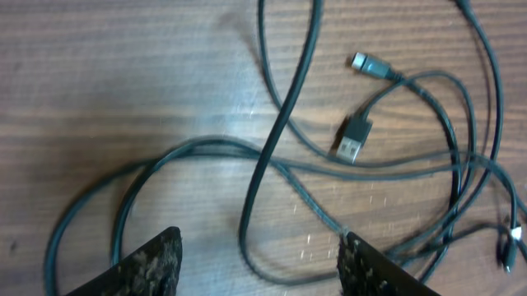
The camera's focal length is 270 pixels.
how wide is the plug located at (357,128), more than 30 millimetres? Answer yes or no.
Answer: No.
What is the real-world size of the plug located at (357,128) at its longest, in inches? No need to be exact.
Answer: About 1 inch.
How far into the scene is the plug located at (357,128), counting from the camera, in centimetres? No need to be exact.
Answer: About 17 centimetres.
